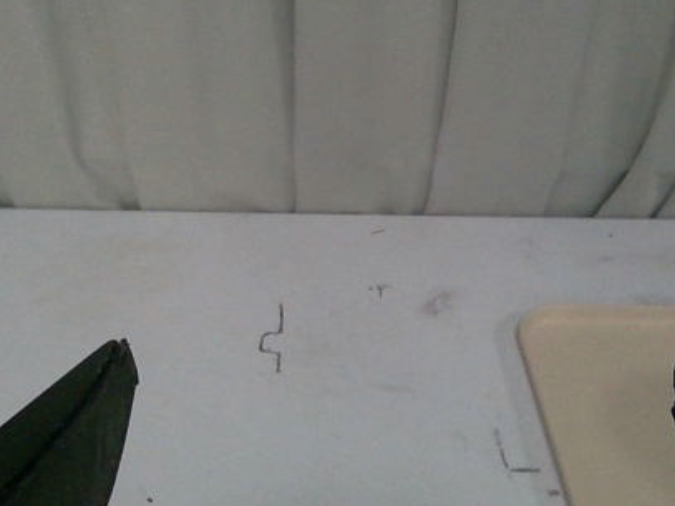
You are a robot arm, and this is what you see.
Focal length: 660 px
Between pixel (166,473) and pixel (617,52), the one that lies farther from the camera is pixel (617,52).
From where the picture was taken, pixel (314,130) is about 0.538 metres away.
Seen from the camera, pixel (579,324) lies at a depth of 0.498 metres.
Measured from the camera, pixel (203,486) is 0.379 metres away.
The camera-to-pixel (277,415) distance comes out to 0.422 metres.
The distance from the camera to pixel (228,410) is 0.424 metres.
